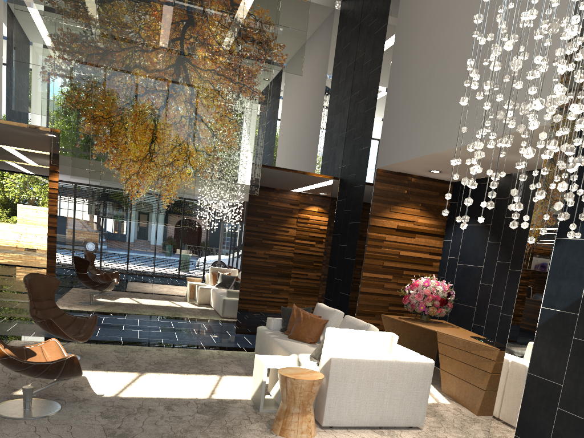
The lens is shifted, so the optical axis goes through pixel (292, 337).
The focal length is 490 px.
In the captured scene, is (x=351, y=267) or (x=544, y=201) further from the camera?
(x=351, y=267)

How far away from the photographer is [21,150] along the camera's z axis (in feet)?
31.8

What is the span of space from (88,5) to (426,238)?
5.42 m

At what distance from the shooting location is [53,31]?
5.98m

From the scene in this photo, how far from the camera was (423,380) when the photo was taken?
4.51 meters

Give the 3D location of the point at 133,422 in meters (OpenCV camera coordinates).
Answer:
(-1.28, 0.69, 3.98)

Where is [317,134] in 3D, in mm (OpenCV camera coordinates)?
(417, -3322, 8076)

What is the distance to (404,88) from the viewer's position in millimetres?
6430

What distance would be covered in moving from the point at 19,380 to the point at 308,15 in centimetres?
599

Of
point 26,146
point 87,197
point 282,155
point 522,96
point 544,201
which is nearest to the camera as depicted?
point 544,201

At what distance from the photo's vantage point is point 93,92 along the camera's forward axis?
6.23 metres

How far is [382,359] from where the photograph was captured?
4.35 m

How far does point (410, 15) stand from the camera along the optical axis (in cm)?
638

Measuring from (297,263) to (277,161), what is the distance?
12.1 ft

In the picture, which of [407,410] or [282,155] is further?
[282,155]

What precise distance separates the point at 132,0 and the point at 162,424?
5452mm

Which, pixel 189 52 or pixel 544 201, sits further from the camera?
pixel 189 52

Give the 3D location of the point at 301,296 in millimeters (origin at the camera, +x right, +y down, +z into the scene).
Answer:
(223, -969, 11661)

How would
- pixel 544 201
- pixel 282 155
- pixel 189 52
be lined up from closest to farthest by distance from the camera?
pixel 544 201
pixel 189 52
pixel 282 155

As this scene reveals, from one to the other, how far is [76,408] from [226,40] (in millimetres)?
5235

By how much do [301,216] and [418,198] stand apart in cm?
430

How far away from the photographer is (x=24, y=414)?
385cm

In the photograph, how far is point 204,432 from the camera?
3956 millimetres
